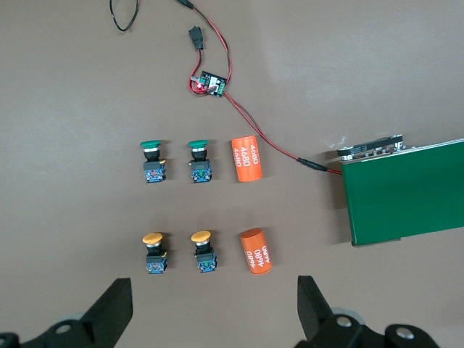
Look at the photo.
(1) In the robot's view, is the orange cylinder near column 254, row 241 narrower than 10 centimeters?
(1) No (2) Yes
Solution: 2
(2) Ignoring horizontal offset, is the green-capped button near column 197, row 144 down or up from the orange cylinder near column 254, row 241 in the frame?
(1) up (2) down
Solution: 1
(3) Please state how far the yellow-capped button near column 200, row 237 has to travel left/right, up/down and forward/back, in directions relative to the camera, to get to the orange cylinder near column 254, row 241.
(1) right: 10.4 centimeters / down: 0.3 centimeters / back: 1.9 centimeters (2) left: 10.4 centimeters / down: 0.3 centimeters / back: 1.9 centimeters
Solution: 1
